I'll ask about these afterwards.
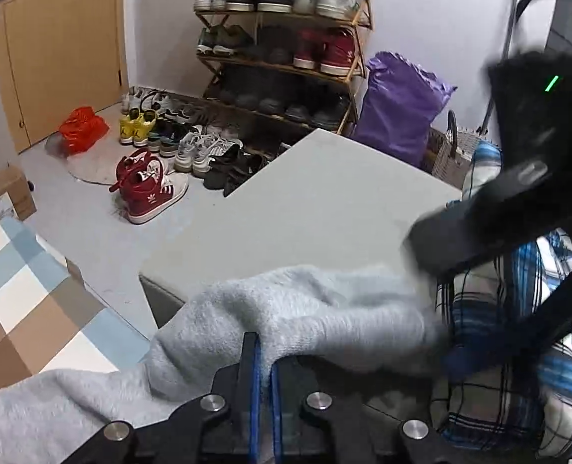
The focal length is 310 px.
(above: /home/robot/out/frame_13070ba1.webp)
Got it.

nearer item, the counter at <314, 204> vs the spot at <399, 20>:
the counter at <314, 204>
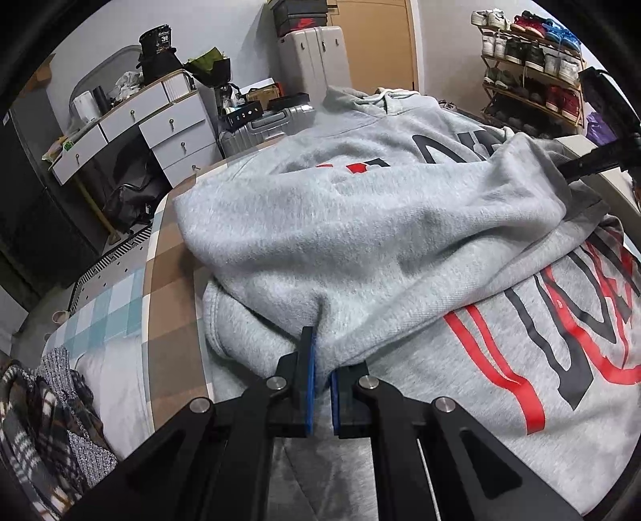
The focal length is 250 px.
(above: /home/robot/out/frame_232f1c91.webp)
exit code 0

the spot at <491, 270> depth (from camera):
5.1 inches
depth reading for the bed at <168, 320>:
7.5 inches
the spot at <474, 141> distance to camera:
9.9 inches
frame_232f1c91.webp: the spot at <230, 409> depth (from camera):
2.8 inches
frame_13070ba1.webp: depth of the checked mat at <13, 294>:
8.6 inches
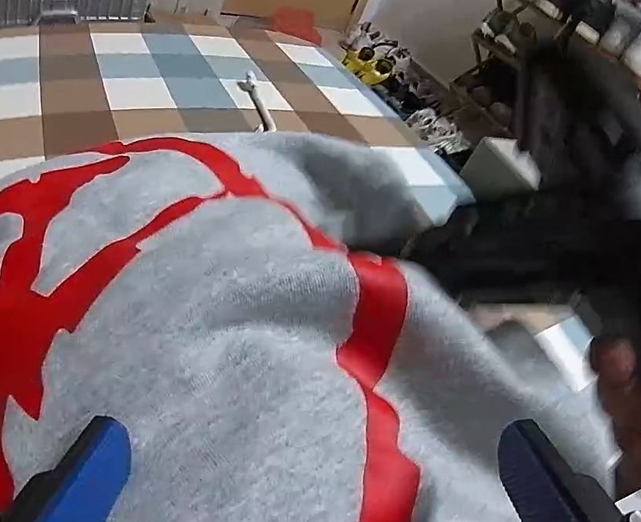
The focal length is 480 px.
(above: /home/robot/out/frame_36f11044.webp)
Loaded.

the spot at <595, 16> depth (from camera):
42.6 inches
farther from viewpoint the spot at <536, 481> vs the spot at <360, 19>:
the spot at <360, 19>
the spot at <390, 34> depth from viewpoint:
84.0 inches
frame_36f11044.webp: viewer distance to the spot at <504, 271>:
7.1 inches
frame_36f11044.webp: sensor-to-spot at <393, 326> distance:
6.2 inches
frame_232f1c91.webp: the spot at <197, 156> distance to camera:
42.1 inches
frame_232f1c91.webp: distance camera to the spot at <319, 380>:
3.9 inches
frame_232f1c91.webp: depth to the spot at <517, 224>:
5.0 inches
